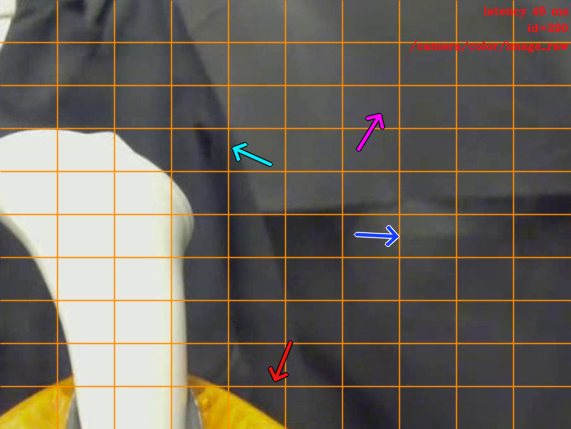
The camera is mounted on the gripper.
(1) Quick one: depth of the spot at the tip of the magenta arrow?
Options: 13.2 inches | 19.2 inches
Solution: 19.2 inches
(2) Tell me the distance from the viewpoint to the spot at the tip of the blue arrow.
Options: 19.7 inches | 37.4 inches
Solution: 19.7 inches
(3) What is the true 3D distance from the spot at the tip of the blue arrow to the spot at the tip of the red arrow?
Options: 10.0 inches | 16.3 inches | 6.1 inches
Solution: 10.0 inches
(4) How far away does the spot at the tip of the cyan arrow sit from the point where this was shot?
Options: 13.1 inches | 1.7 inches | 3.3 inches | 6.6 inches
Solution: 13.1 inches
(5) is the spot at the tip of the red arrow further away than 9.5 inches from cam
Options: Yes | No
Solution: Yes
